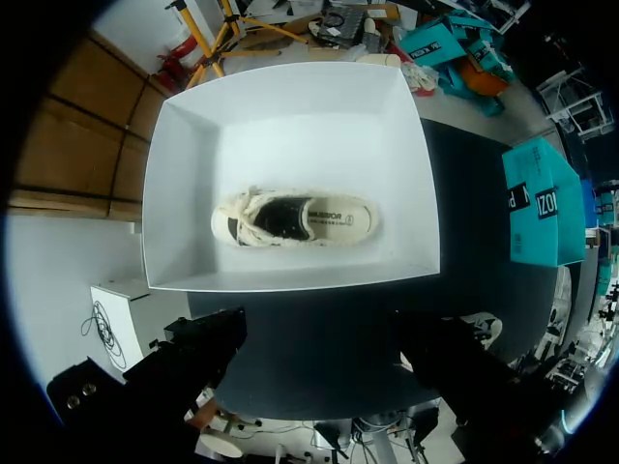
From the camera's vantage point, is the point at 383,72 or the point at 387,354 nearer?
the point at 383,72

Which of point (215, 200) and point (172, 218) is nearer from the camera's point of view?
point (172, 218)

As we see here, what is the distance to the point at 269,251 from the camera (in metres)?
0.341

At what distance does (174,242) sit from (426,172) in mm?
379

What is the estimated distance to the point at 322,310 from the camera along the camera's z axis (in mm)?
342

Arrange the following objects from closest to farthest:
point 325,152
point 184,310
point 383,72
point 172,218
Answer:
point 383,72 < point 172,218 < point 325,152 < point 184,310

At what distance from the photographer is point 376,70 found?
208 mm

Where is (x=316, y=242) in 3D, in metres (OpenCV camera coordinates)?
(-0.001, 0.006, 0.318)

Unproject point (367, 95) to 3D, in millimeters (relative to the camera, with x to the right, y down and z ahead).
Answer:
(85, -245, 278)

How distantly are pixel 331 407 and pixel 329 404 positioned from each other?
0.041 ft

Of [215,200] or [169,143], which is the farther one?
[215,200]

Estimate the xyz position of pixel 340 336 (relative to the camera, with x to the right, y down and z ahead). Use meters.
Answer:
(0.043, 0.181, 0.343)

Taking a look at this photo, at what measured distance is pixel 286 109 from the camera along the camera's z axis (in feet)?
1.044

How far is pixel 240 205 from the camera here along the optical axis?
10.29 inches

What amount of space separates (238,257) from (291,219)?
0.141m

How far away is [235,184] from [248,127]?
11.9 cm

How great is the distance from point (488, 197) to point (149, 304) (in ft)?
5.517

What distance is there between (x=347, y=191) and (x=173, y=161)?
0.306 meters

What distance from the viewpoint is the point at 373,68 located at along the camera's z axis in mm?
204

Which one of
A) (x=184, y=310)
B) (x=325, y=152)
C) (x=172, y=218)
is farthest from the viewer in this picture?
(x=184, y=310)

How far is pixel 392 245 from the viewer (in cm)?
34.1

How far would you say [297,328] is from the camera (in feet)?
1.123

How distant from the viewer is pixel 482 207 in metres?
0.344
